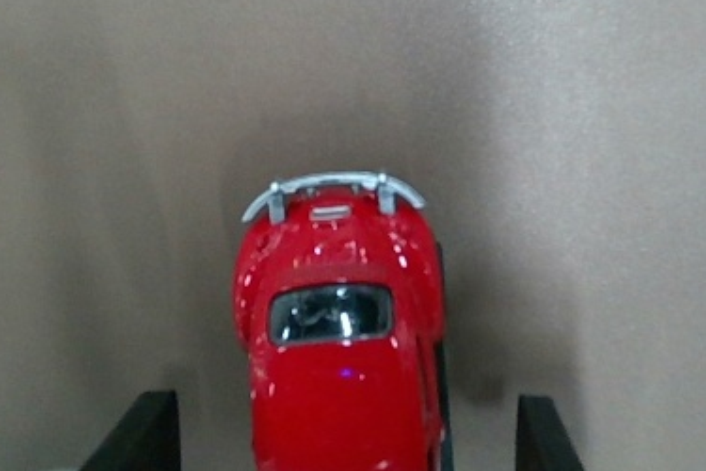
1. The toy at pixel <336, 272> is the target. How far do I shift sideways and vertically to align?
left 0.2 centimetres; up 4.0 centimetres
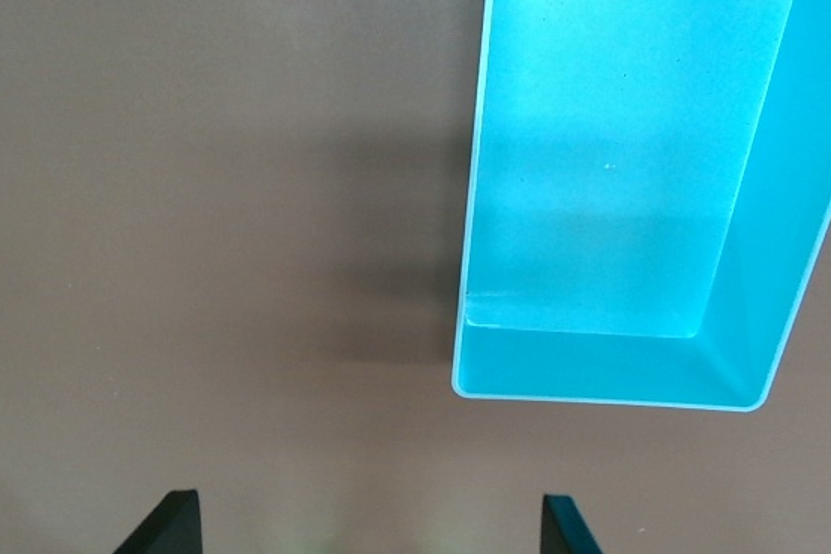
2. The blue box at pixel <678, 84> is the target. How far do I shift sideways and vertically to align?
right 21.7 centimetres; up 19.0 centimetres
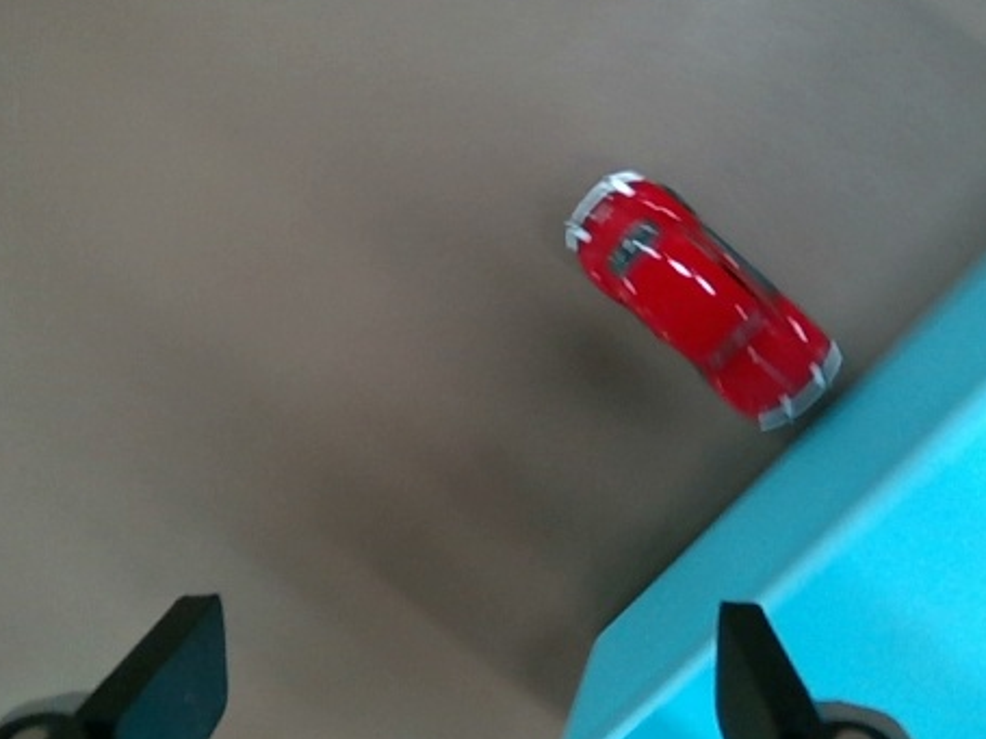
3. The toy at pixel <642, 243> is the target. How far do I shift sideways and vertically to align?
right 5.2 centimetres; up 6.9 centimetres
